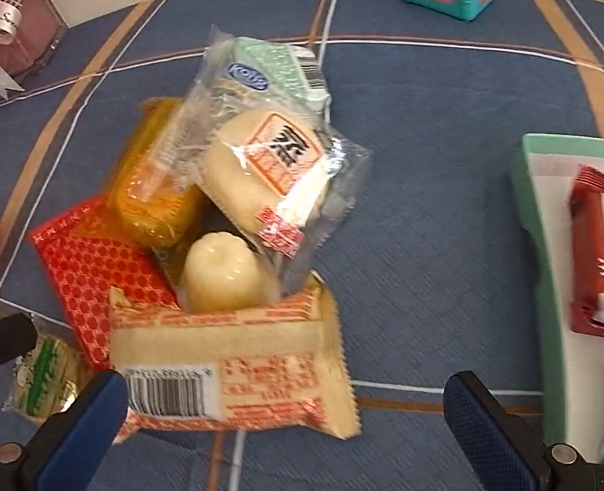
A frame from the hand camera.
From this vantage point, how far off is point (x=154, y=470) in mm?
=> ~142 millimetres
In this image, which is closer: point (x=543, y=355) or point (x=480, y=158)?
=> point (x=543, y=355)
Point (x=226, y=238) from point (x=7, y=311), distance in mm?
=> ~176 millimetres
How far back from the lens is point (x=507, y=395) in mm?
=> ~134 millimetres
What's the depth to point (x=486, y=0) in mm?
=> ~238 millimetres
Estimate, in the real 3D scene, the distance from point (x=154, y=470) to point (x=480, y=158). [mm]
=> ~224 millimetres
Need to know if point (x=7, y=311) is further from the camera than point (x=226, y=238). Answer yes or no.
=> yes
